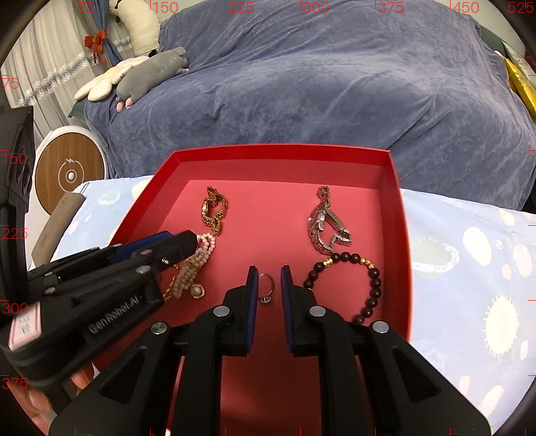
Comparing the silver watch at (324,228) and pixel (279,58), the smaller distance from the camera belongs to the silver watch at (324,228).
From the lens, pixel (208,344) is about 0.062 m away.
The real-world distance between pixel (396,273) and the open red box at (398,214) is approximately 0.041 m.
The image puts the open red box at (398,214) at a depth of 0.125 m.
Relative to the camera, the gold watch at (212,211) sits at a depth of 0.214 m.
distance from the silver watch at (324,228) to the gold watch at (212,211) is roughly 0.117 m
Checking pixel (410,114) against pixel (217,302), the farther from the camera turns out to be pixel (410,114).
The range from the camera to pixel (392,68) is 0.449 m.
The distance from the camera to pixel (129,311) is 0.063 m.
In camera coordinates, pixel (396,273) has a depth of 0.111 m.
